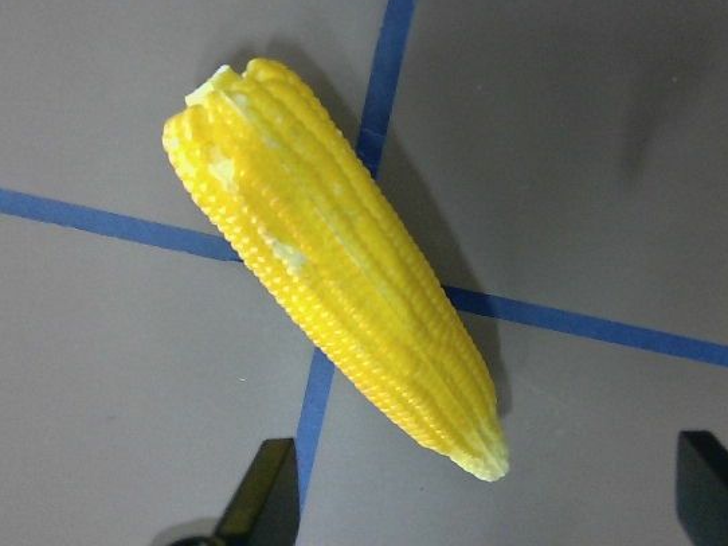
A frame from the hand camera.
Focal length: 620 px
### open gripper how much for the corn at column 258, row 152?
4.8 centimetres

